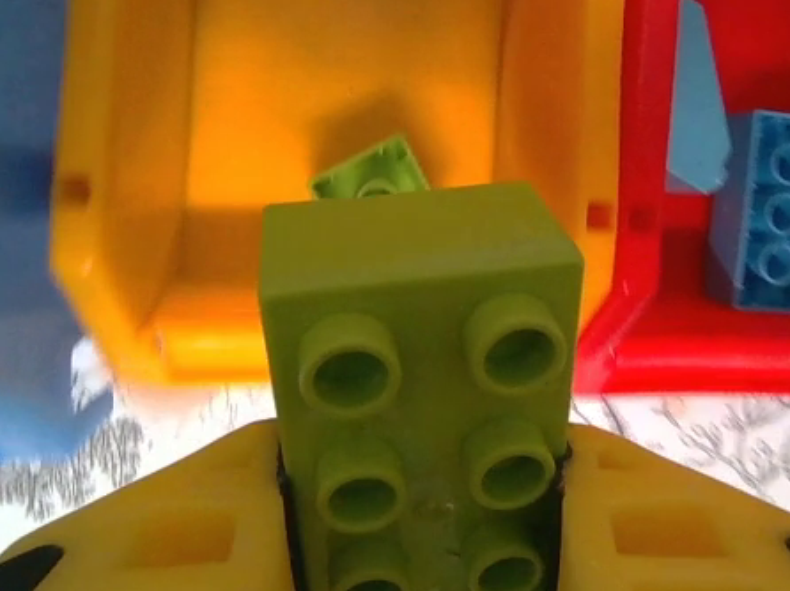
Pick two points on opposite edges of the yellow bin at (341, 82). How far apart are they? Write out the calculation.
Actual size ~ 11.9 cm
Edges: (67, 73), (619, 93)
Apparent size = sqrt((619 - 67)**2 + (93 - 73)**2) = 552 px
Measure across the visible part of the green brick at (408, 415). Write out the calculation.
Actual size ~ 3.0 cm
Edges: (280, 428), (568, 401)
Apparent size = sqrt((568 - 280)**2 + (428 - 401)**2) = 289 px
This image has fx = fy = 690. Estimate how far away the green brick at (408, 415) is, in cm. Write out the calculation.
Distance from the camera = focal length * actual size / apparent size = 690 * 3.0 / 289 = 7.2 cm
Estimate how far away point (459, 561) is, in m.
0.081
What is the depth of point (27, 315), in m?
0.142
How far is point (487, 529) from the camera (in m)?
0.078
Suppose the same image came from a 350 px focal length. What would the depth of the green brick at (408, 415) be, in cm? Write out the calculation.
Distance from the camera = focal length * actual size / apparent size = 350 * 3.0 / 289 = 3.6 cm
